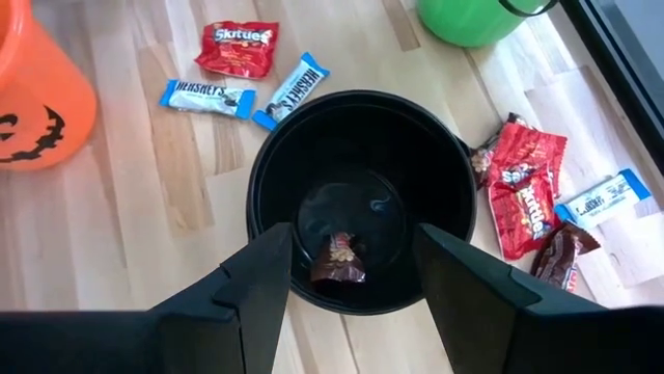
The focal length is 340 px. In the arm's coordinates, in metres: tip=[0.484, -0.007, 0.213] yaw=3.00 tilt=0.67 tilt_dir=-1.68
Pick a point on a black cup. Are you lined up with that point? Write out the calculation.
Black cup: pixel (361, 197)
Spot straight below the gripper: (350, 270)
Error right in the picture ≈ 0.014 m
Error up in the picture ≈ 0.074 m
Picture right, in the arm's axes = (cos(yaw), sin(yaw)) = (cos(3.00), sin(3.00)) = (-0.990, 0.141)
Picture up, in the arm's axes = (-sin(yaw), cos(yaw)) = (-0.141, -0.990)
Move = error right × picture right + error up × picture up = 0.014 × (-0.990, 0.141) + 0.074 × (-0.141, -0.990) = (-0.024, -0.071) m
New position = tip + move = (0.484, -0.007) + (-0.024, -0.071) = (0.460, -0.078) m
Distance to move = √((-0.024)² + (-0.071)²) = 0.075 m
Lined up (within 0.02 m)? 0.075 ≥ 0.02, so no
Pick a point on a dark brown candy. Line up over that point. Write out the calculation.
Dark brown candy: pixel (339, 259)
Spot straight below the gripper: (350, 270)
Error right in the picture ≈ -0.007 m
Error up in the picture ≈ 0.008 m
Picture right, in the arm's axes = (cos(yaw), sin(yaw)) = (cos(3.00), sin(3.00)) = (-0.990, 0.141)
Picture up, in the arm's axes = (-sin(yaw), cos(yaw)) = (-0.141, -0.990)
Move = error right × picture right + error up × picture up = -0.007 × (-0.990, 0.141) + 0.008 × (-0.141, -0.990) = (0.006, -0.009) m
New position = tip + move = (0.484, -0.007) + (0.006, -0.009) = (0.490, -0.016) m
Distance to move = √(0.006² + (-0.009)²) = 0.011 m
Lined up to begin with (within 0.02 m)? 0.011 < 0.02, so yes
